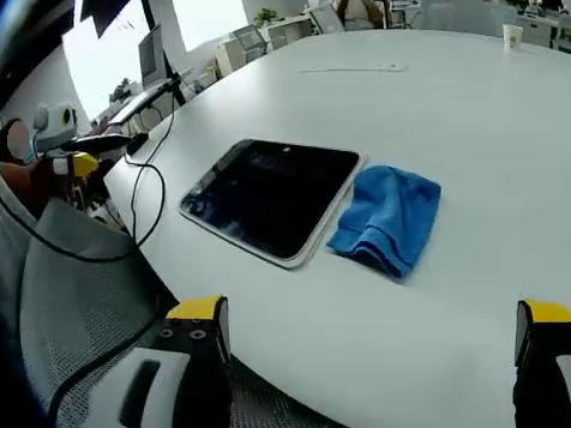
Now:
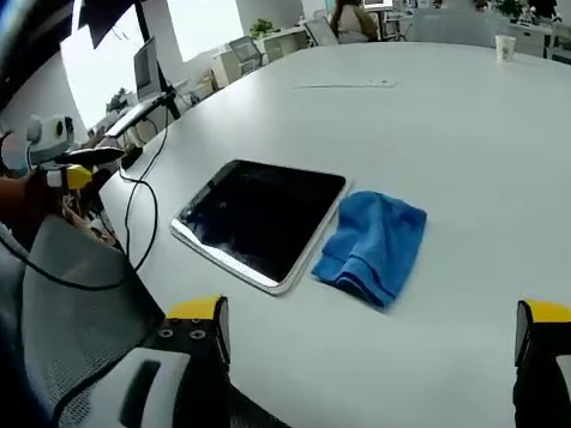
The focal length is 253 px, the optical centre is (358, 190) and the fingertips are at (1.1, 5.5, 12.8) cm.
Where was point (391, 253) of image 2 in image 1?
[407, 225]
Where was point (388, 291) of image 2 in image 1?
[405, 261]
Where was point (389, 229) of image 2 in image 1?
[404, 202]
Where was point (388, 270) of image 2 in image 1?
[404, 241]
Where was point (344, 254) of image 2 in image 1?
[361, 226]
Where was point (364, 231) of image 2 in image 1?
[379, 204]
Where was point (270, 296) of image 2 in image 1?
[284, 270]
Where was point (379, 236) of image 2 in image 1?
[395, 208]
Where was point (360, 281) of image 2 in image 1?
[378, 250]
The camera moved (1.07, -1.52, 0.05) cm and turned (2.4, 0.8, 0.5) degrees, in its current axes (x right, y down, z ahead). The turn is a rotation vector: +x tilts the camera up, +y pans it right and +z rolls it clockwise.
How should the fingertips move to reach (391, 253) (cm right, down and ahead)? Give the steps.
In image 1: (407, 225)
Lens distortion: small
With the camera's turn undone = (407, 225) rotated by (-2.4, -0.8, -0.5) degrees = (404, 235)
Parallax in y = 235 - 253 = -18 px
Pixels from centre = 235 - 190 = 45 px
Depth = (focal length × move down - pixels from centre × move ahead) / parallax = (253 × (-1.52) - 45 × 0.05) / (-18) = (-384.56 - 2.25) / (-18) = -386.81 / (-18) = 21.5 cm
Right of the camera ≈ 2.9 cm
Down from the camera ≈ 5.5 cm
Offset = (right, down, depth) - fingertips = (2.9, 5.5, 21.5) - (1.1, 5.5, 12.8) = (1.8, 0.0, 8.7) cm
Between the fingers? no
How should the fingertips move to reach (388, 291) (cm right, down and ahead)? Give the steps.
In image 1: (405, 261)
Lens distortion: too large to triangulate
Depth ≈ 18.4 cm
Right of the camera ≈ 2.3 cm
Down from the camera ≈ 7.9 cm
Offset = (right, down, depth) - fingertips = (2.3, 7.9, 18.4) - (1.1, 5.5, 12.8) = (1.2, 2.4, 5.6) cm
Between the fingers? no
